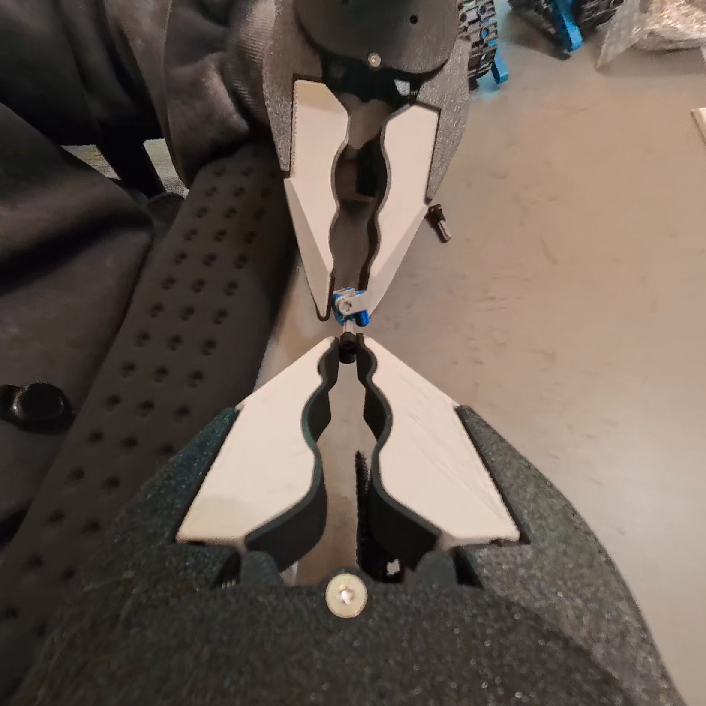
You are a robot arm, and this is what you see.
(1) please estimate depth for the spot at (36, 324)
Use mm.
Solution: Its depth is about 253 mm.
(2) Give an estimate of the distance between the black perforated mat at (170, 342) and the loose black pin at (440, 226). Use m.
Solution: About 0.192 m, straight-line.
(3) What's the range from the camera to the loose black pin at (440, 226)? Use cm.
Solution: Somewhere near 24.2 cm.
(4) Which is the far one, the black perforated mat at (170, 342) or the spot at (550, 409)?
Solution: My answer is the black perforated mat at (170, 342).
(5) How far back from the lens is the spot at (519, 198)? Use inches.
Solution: That's 9.9 in.
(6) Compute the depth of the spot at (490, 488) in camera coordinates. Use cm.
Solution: That's 7.1 cm.
